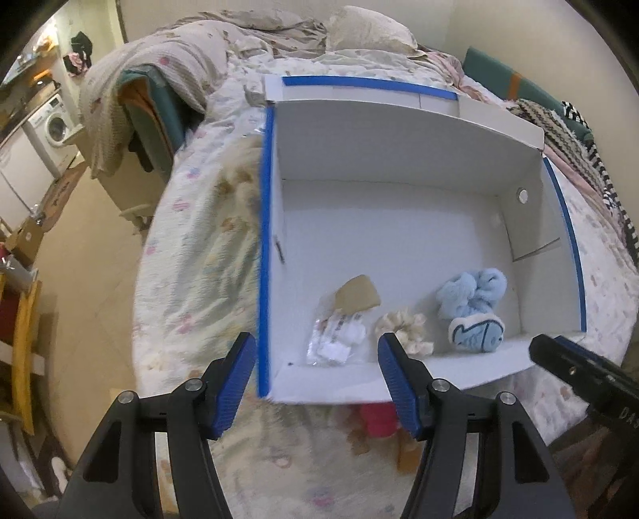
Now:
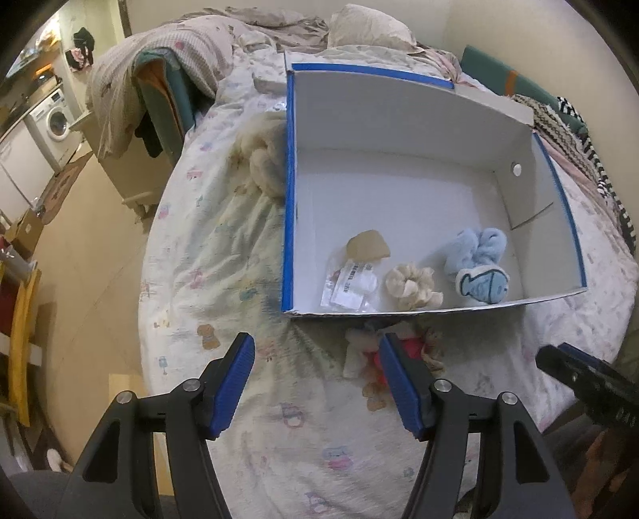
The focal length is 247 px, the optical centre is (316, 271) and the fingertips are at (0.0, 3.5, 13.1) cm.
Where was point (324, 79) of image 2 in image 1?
[308, 109]
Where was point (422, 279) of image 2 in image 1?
[413, 328]
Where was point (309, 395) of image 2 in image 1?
[296, 441]
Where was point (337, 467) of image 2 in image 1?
[322, 504]
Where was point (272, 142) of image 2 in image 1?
[257, 177]
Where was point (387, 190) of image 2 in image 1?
[381, 226]
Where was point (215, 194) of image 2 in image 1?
[202, 230]
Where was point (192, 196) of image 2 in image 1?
[179, 232]
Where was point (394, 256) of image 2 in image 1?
[384, 304]
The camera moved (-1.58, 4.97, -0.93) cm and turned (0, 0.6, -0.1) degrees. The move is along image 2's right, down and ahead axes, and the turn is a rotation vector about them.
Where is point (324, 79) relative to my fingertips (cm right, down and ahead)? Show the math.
In image 1: (308, 109)
Lens distortion: too large to triangulate
Estimated depth ~ 19.0 cm
Right of the camera ~ 0.7 cm
Down from the camera ~ -19.1 cm
From the fingertips = (right, down, depth) - fingertips = (0.7, -19.1, 19.0) - (0.0, 3.5, 13.1) = (0.7, -22.6, 5.9) cm
Between the fingers? no
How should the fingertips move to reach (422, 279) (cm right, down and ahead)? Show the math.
In image 1: (413, 328)
Lens distortion: too large to triangulate
Estimated depth ~ 24.5 cm
Right of the camera ~ 11.2 cm
Down from the camera ~ 0.8 cm
From the fingertips = (right, down, depth) - fingertips = (11.2, 0.8, 24.5) - (0.0, 3.5, 13.1) = (11.2, -2.7, 11.4) cm
Between the fingers? no
